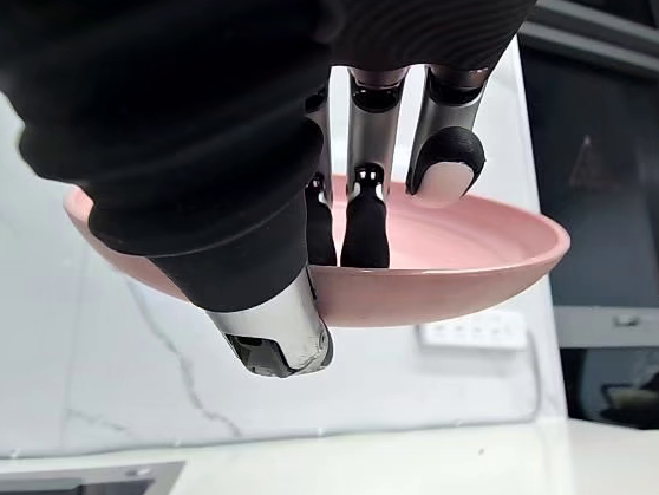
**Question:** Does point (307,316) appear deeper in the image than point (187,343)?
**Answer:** no

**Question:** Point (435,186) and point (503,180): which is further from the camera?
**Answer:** Farther: point (503,180)

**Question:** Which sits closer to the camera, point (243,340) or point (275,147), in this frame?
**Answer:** Pretty sure it's point (275,147).

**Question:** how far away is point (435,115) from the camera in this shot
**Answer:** Maybe 4.5 in.

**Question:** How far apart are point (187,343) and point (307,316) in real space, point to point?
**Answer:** They're about 20.1 in apart.

